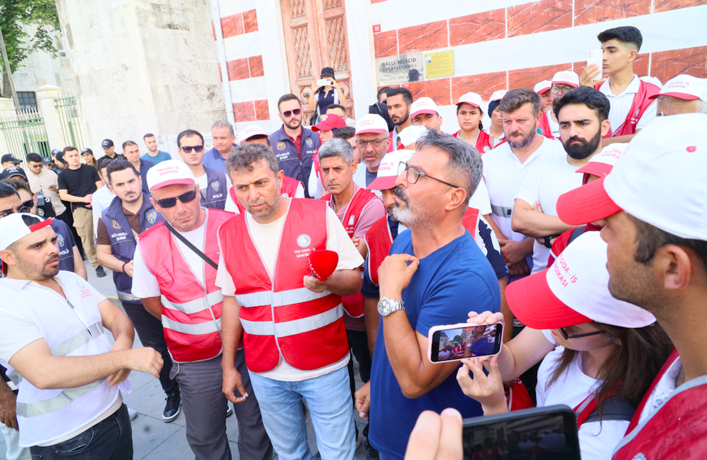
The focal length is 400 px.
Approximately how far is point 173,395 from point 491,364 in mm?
3410

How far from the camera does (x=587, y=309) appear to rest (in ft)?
4.33

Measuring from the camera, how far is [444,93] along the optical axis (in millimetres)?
7617

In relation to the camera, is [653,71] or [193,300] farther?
[653,71]

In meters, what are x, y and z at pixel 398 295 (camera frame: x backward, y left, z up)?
(-1.71, -0.19, -0.28)

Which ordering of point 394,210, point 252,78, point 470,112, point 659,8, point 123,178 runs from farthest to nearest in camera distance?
point 252,78 > point 659,8 > point 470,112 > point 123,178 > point 394,210

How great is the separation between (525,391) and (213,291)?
1977 millimetres

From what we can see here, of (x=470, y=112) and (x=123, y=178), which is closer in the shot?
(x=123, y=178)

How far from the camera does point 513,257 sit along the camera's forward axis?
3311 mm

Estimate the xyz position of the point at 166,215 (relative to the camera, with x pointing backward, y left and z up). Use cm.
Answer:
(-279, 130, 10)

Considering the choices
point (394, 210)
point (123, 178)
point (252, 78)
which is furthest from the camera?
point (252, 78)

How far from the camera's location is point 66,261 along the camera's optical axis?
359cm

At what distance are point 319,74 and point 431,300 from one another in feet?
28.8

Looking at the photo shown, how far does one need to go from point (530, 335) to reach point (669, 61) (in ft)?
20.0

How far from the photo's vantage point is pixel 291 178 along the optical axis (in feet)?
14.1

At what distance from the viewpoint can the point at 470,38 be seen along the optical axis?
712 cm

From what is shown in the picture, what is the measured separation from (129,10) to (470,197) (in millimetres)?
10934

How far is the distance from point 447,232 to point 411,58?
687 cm

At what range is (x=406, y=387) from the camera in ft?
5.56

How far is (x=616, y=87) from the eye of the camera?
14.1 ft

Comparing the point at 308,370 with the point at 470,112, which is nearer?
the point at 308,370

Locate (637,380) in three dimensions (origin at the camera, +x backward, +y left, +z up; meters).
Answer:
(-1.25, -0.88, -0.47)

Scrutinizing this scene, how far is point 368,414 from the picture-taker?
7.77 feet
